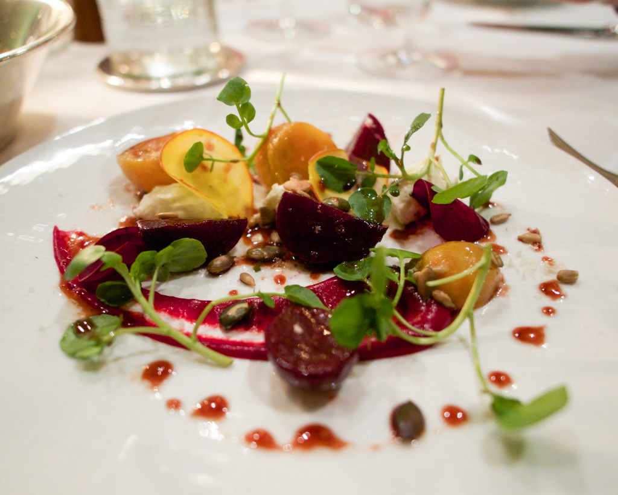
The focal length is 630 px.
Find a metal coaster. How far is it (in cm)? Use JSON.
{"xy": [177, 82], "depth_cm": 39.8}
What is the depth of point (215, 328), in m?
0.21
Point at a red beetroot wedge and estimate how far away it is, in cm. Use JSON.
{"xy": [195, 230], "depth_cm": 23.7}
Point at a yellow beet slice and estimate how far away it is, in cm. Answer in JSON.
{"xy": [457, 264], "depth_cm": 22.0}
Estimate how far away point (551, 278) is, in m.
0.22
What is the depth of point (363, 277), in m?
0.22
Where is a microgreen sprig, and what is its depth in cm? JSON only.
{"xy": [385, 318], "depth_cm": 18.6}
